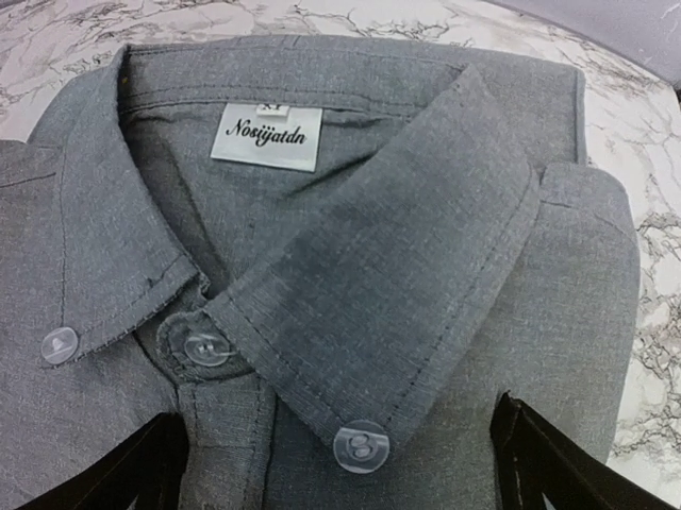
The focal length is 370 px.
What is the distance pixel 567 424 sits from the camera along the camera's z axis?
81mm

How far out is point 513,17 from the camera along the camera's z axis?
298mm

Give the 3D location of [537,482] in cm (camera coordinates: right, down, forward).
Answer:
(5.4, 6.1, 7.3)

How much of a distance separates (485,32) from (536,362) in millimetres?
330

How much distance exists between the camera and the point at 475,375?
0.087 metres

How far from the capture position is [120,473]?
62mm

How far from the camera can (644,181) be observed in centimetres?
25.3

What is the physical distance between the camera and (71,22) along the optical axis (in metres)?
0.307

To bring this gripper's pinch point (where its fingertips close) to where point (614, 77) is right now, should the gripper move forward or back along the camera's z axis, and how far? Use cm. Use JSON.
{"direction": "forward", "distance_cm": 19.1}

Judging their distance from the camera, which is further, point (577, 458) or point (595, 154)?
point (595, 154)

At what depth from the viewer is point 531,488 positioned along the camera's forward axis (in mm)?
74

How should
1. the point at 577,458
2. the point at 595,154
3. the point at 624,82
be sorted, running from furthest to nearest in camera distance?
the point at 624,82, the point at 595,154, the point at 577,458

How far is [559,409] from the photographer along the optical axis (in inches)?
3.26

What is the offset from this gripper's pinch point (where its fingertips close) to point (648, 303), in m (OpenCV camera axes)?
(0.265, -0.009, 0.132)

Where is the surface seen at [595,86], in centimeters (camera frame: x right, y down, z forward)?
(26.8, -16.8, 27.9)

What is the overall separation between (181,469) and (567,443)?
4.08 inches

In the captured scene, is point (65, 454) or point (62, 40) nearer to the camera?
point (65, 454)

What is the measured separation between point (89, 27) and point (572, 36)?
21.52 inches

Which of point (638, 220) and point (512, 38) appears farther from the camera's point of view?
point (512, 38)

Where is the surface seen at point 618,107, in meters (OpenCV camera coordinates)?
(0.293, -0.147, 0.274)

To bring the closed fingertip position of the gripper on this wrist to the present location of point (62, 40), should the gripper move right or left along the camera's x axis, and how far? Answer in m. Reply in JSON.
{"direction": "left", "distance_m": 0.318}

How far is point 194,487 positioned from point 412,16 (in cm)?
37.5

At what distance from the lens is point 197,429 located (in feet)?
0.281

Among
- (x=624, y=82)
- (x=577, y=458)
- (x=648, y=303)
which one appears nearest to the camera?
(x=577, y=458)

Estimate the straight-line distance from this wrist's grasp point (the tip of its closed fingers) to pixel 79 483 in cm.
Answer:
6.8

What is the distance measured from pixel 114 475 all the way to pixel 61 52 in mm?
445

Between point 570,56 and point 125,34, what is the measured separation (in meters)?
0.465
